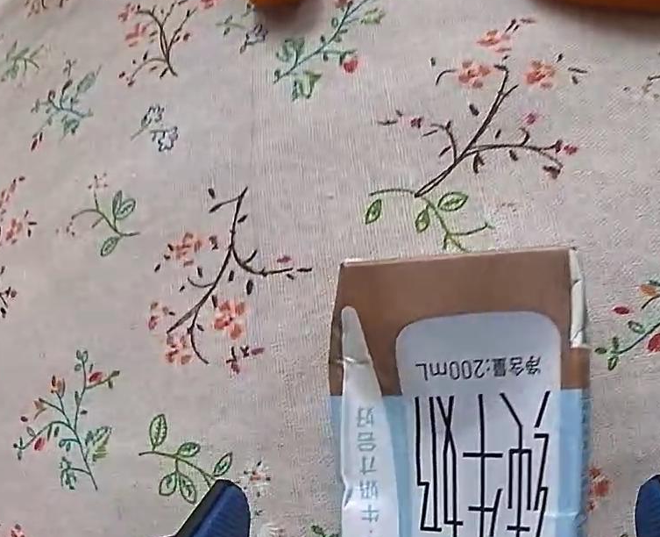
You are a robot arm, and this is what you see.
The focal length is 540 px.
deeper object, the spot at pixel (623, 460) vs the spot at pixel (537, 15): The spot at pixel (537, 15).
